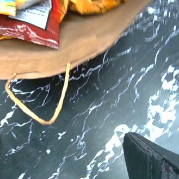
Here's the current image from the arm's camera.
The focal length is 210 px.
Looking at this frame, should the TCP go left to align with the snacks at pixel (8, 6)?
a) Yes b) No
Answer: a) Yes
How far must the jaws travel forward to reach the level of the snacks at pixel (8, 6)?
a) 12 cm b) 18 cm c) 44 cm d) 28 cm
Answer: b) 18 cm
